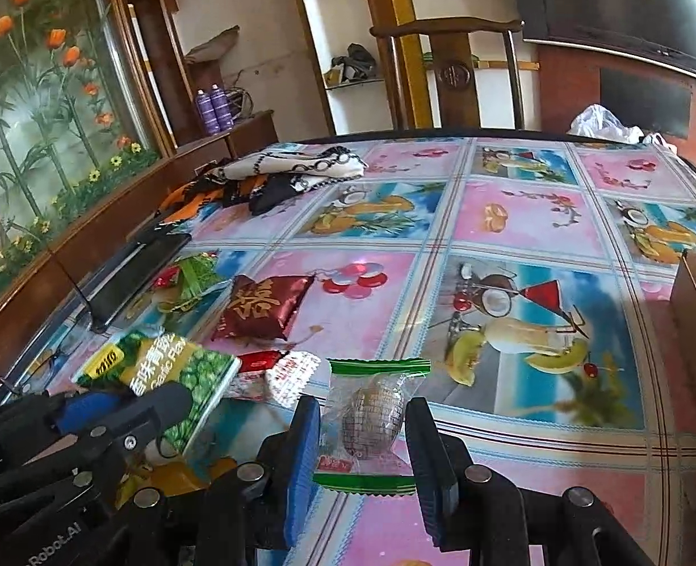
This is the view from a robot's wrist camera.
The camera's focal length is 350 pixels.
Q: Can you tell if the point at (175, 460) is closer to the camera than the point at (105, 103)? Format: JSON
A: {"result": true}
Q: Work out how far the point at (263, 411) is from the camera's viewpoint. Give it in cm. Format: JSON
A: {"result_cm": 17.5}
Q: Does the point at (640, 218) appear closer to the camera than the small red-and-white packet in this picture? Format: JSON
A: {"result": false}
